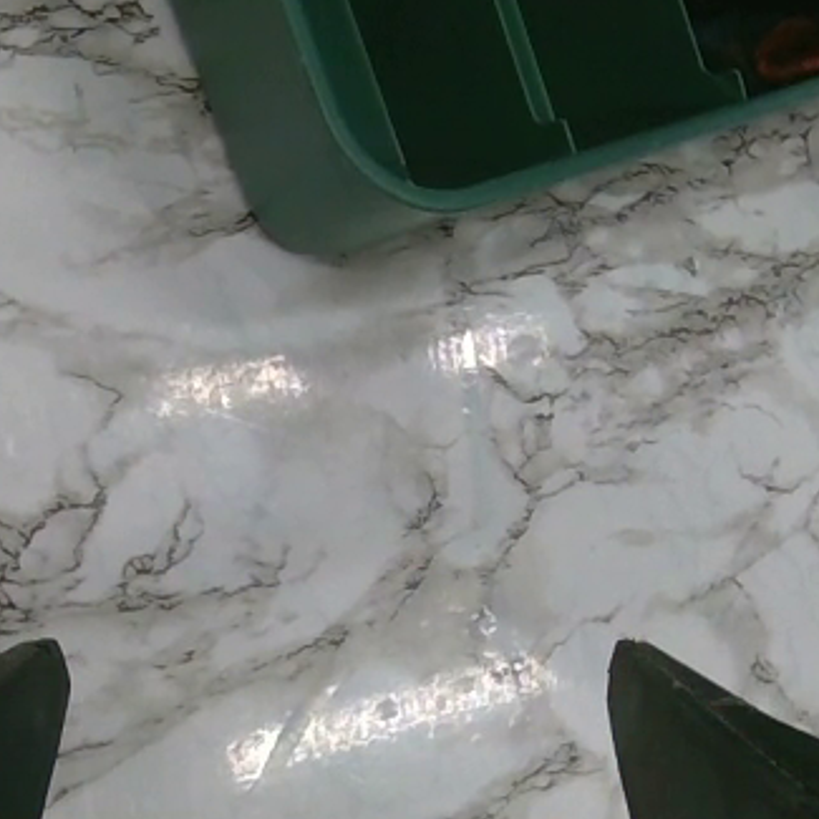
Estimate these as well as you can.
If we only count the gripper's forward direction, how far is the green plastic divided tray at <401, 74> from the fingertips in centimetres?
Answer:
Approximately 18.9cm
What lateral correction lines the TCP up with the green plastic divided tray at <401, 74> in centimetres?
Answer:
Right by 1.5cm
